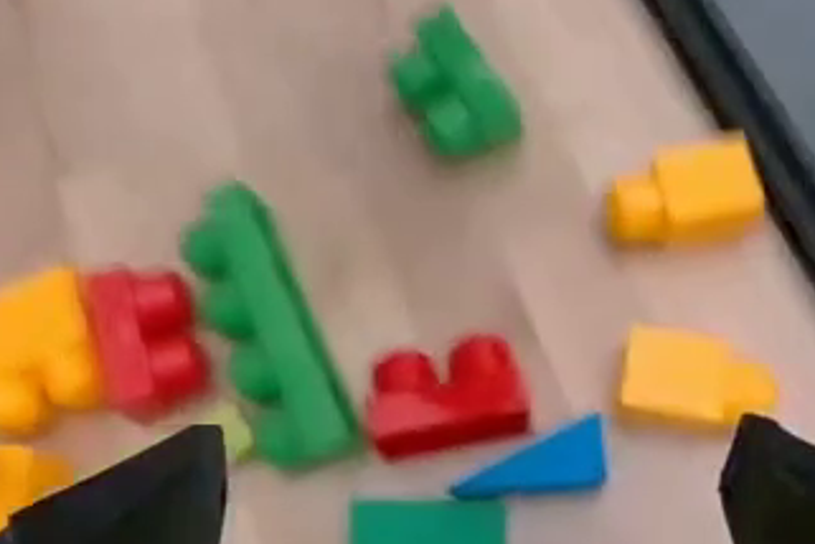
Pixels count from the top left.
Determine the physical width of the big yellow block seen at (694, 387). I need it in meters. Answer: Around 0.036 m across.
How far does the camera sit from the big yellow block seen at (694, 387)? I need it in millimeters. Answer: Around 312 mm.
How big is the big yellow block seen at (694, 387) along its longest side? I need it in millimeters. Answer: It measures roughly 62 mm.
